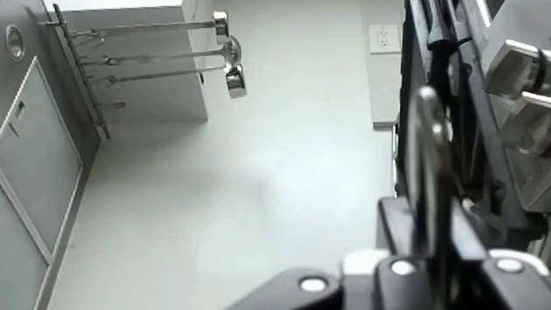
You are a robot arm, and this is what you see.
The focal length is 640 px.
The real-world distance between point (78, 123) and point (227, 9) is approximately 0.65 m.
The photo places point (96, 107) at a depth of 1.46 m.
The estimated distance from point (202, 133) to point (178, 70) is 0.20 m.
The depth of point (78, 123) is 1.45 m.
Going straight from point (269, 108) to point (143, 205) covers 0.40 m.
